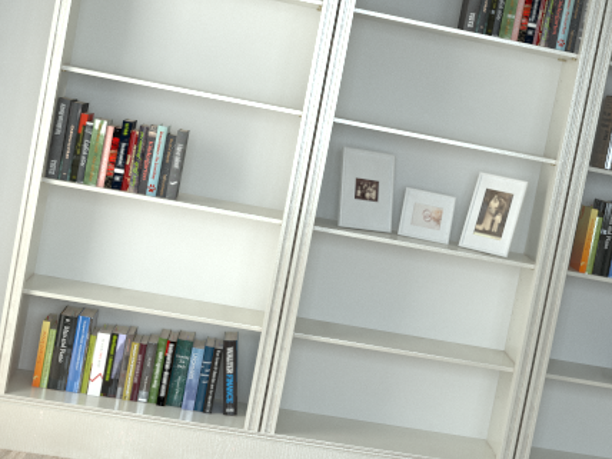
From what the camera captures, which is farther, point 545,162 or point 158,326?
point 158,326

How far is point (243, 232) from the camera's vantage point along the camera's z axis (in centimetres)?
506

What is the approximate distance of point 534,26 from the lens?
4.66 metres

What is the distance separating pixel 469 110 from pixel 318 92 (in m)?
0.73

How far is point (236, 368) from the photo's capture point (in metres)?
4.90

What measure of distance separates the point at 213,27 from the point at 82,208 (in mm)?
858

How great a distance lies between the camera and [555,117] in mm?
4961

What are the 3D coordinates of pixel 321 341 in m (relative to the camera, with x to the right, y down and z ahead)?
(0.06, 0.42, 4.78)

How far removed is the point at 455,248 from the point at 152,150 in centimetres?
119

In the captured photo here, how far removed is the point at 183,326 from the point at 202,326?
0.07 m

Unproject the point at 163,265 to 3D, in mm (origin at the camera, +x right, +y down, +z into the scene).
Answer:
(-548, 138, 5063)

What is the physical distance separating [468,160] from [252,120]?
34.2 inches

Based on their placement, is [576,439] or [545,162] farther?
[576,439]

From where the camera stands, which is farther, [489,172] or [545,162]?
[489,172]

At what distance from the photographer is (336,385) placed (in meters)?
5.14

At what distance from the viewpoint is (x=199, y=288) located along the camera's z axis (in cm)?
508

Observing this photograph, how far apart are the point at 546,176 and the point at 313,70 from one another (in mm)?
1039

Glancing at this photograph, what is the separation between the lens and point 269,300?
471 centimetres

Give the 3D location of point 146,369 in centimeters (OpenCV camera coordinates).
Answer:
(-59, 53, 489)

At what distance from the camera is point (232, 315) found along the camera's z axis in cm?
490

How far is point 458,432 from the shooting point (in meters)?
5.19
